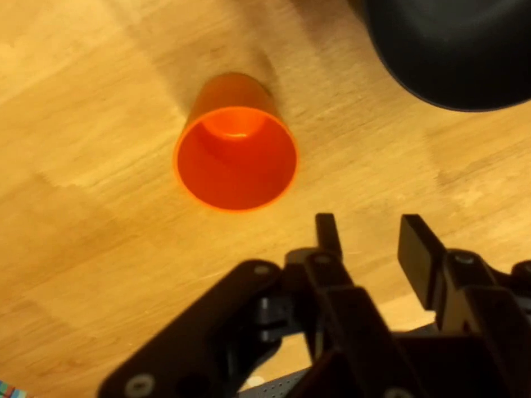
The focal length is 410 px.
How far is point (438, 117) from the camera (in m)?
0.346
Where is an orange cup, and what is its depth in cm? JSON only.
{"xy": [235, 150], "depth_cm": 32.7}
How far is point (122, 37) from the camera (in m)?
0.284
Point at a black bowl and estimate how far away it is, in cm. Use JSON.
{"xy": [477, 50], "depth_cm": 29.9}
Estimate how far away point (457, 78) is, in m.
0.286
